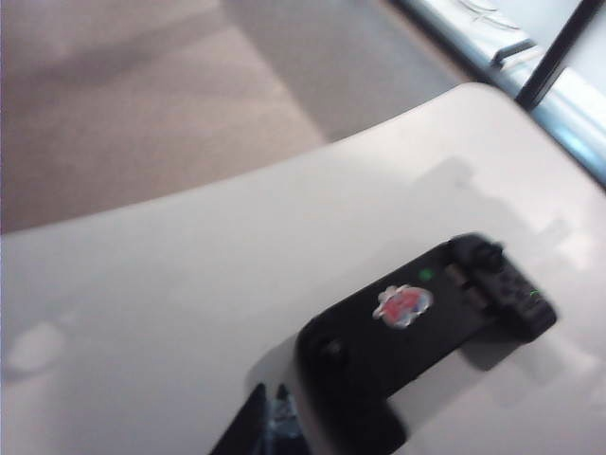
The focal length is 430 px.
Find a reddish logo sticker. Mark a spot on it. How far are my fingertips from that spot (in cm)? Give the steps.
Where the fingertips would meet: pixel (269, 401), depth ~ 9.5 cm
Reddish logo sticker: pixel (402, 303), depth ~ 36.4 cm
Ahead = object depth - fingertip depth = 36.4 - 9.5 = 26.9 cm
Right of the fingertips ~ 8.7 cm
Down from the fingertips ~ 2.6 cm
Total distance = sqrt(ahead**2 + right**2 + down**2) = sqrt(26.9**2 + 8.7**2 + 2.6**2) = 28.4 cm
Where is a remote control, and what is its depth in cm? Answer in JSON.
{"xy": [373, 341], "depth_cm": 34.1}
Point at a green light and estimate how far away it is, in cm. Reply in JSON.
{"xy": [426, 274], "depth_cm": 38.2}
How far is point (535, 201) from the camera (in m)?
0.482
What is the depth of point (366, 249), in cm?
42.0
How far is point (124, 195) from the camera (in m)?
1.238
